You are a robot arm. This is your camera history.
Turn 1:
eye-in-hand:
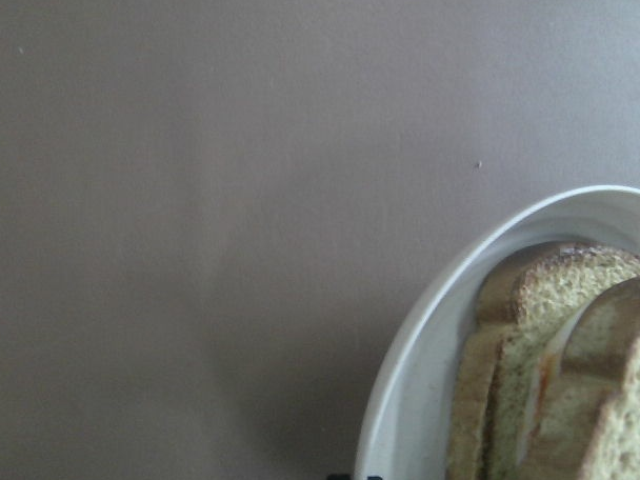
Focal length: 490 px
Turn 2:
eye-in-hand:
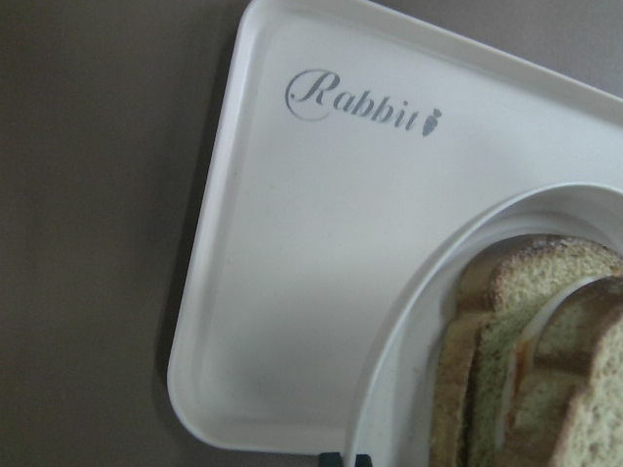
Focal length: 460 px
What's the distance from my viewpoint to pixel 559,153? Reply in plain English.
Pixel 559,153 lies at roughly 0.28 meters from the camera.
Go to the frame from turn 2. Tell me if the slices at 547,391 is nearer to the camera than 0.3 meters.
Yes.
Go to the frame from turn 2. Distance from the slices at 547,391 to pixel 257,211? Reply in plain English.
Taking depth into account, pixel 257,211 and the slices at 547,391 are 0.15 meters apart.
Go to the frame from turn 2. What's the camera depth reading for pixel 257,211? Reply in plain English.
The distance from the camera to pixel 257,211 is 0.23 meters.
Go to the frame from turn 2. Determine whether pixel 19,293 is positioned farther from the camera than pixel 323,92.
No.
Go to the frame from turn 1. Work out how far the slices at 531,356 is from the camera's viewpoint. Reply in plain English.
The scene depth at the slices at 531,356 is 0.16 meters.
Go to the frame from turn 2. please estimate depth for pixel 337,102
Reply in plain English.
Along the camera's viewing axis, pixel 337,102 is 0.24 meters out.
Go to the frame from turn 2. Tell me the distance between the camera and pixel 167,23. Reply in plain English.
In camera coordinates, pixel 167,23 has a depth of 0.22 meters.
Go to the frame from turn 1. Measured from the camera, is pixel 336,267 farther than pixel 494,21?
No.
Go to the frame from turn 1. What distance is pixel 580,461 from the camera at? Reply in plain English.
Pixel 580,461 lies at roughly 0.13 meters from the camera.
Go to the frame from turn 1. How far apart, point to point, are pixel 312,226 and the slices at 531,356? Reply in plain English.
The vector from pixel 312,226 to the slices at 531,356 has a length of 0.10 meters.
